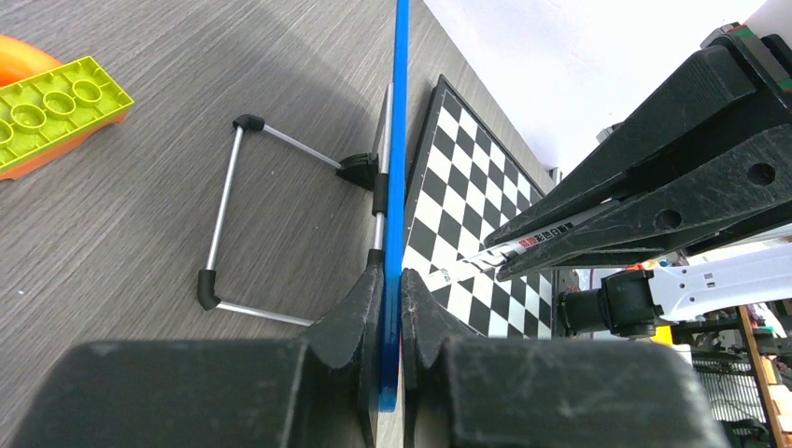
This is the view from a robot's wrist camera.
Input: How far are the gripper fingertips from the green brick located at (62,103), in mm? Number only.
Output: 205
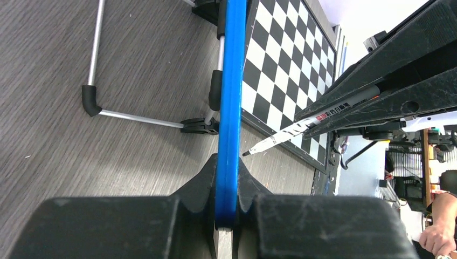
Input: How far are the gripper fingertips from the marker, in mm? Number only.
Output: 77
